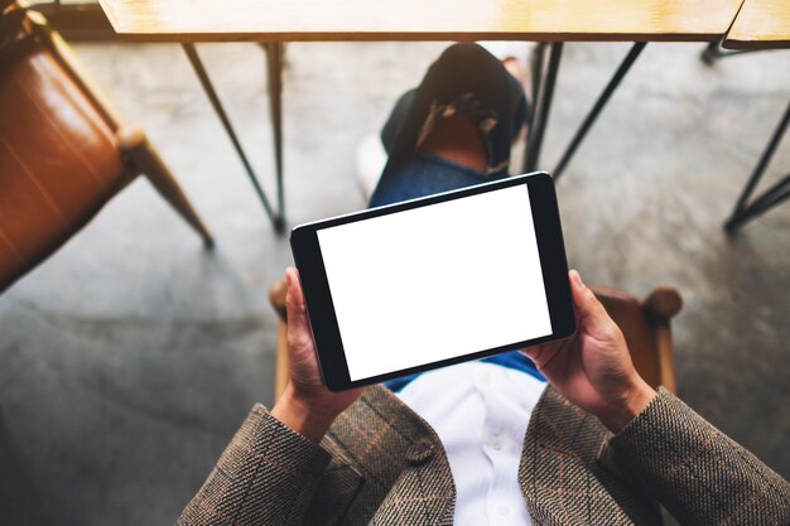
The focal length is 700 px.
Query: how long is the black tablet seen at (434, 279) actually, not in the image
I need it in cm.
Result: 20.3
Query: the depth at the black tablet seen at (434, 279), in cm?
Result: 54.3
